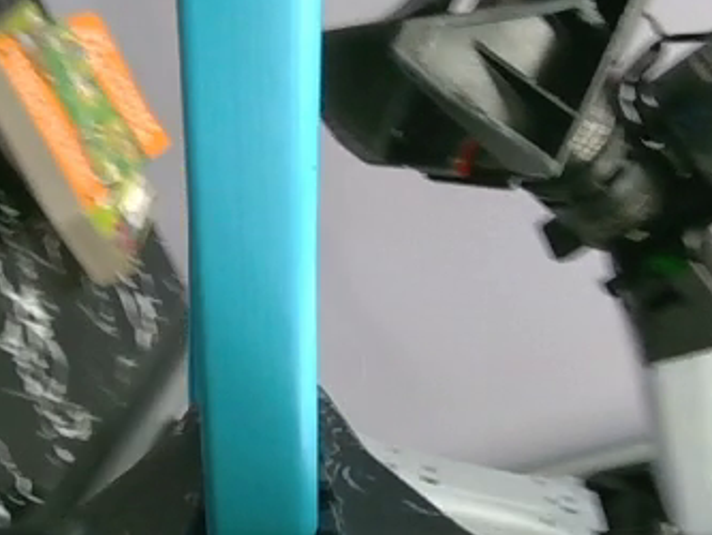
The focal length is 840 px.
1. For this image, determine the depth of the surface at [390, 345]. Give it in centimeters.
86.7 cm
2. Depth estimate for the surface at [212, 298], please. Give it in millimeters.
72 mm
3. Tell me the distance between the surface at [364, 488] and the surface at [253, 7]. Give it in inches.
2.1 in
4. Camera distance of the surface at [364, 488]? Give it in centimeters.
9.3 cm
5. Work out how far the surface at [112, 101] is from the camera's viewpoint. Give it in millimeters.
670 mm
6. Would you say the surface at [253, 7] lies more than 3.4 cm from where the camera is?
yes
